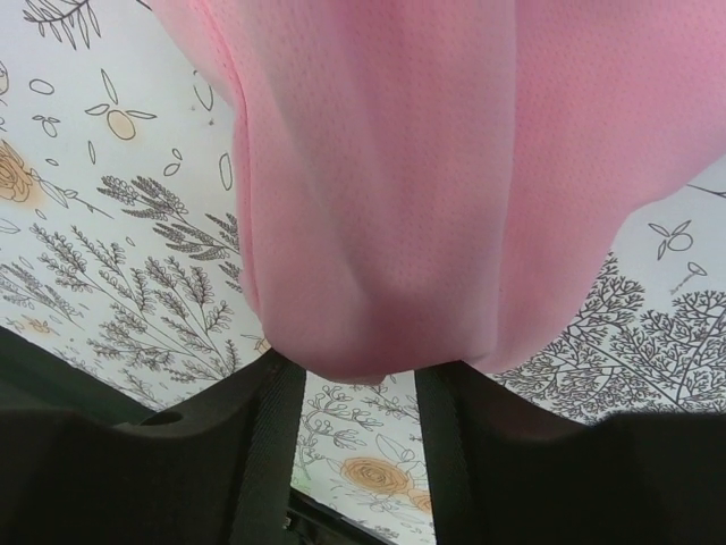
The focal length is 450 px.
Taking depth into account, the point at (523, 231) and the point at (389, 435) are 13.8 cm apart.
The point at (238, 463) has a depth from the camera of 7.2 cm.
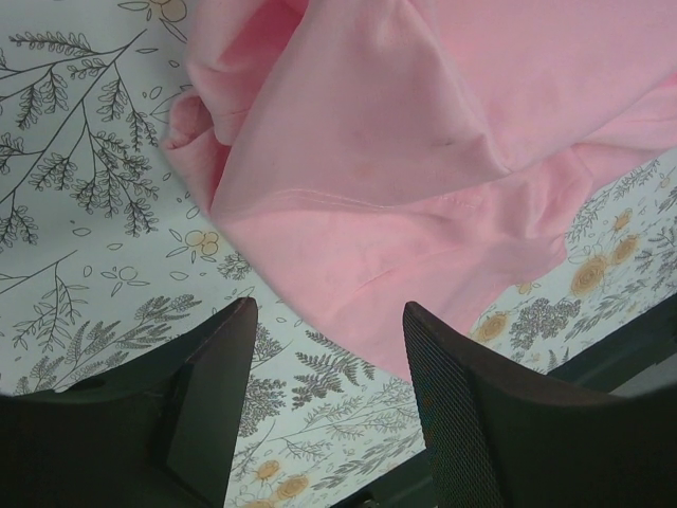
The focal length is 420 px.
Taking depth into account, the point at (475, 220) and the point at (675, 303) are 38.0 cm apart.
The point at (675, 303) has a depth from the camera of 46.5 cm.
